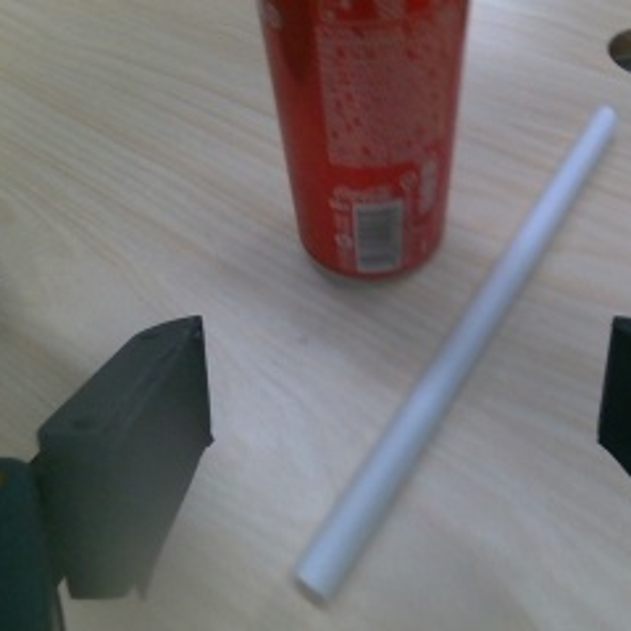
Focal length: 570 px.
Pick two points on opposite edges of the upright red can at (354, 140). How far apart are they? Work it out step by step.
Actual size ≈ 5.4 cm
Opposite edges: (282, 140), (453, 140)
Size in the image = 453 - 282 = 171 px
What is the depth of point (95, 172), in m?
0.26
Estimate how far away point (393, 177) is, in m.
0.18
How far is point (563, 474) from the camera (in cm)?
17.0
